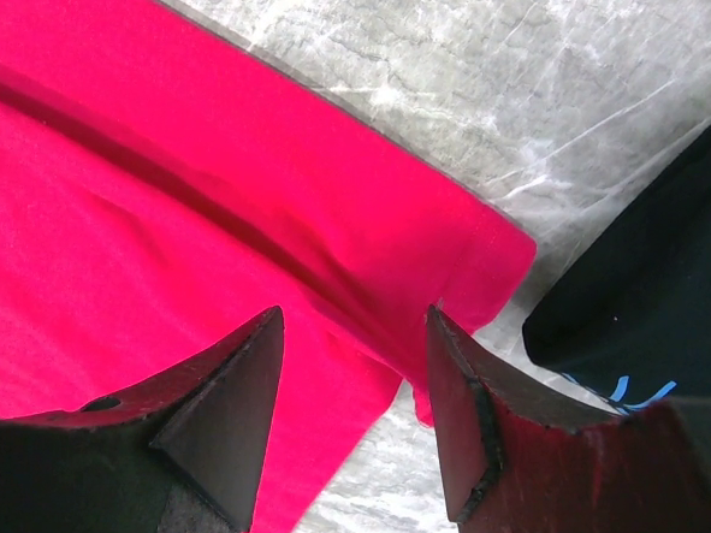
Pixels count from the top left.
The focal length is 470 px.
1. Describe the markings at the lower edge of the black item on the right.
It has small bright blue marks along its lower edge.
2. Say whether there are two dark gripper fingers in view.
Yes, there are two.
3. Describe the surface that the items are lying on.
They are on a mottled grey surface with pale streaks and scratches.
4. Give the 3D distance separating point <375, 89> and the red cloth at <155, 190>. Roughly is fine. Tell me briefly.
Going straight from point <375, 89> to the red cloth at <155, 190> covers 9 centimeters.
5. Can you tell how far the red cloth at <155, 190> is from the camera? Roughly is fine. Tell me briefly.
In this image, the depth of the red cloth at <155, 190> is roughly 18 centimeters.
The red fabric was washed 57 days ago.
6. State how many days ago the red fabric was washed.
57 days ago
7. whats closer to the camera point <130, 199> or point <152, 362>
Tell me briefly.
Between point <130, 199> and point <152, 362>, the lens is nearest to point <130, 199>.
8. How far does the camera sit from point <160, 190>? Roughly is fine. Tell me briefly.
Measured from the camera, point <160, 190> is 18 centimeters away.
